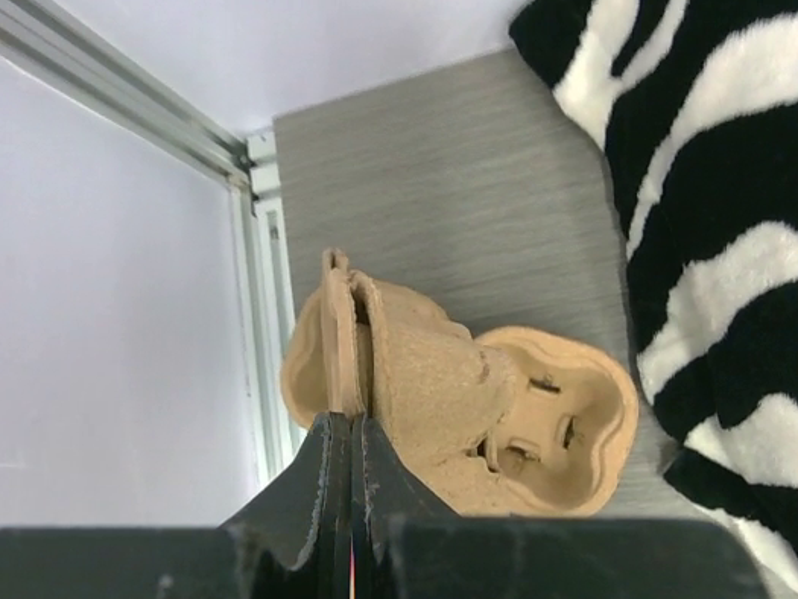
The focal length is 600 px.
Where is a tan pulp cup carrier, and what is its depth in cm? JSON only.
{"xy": [535, 426], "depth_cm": 37.8}
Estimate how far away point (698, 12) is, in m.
0.270
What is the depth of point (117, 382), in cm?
37.2
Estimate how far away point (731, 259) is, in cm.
27.7
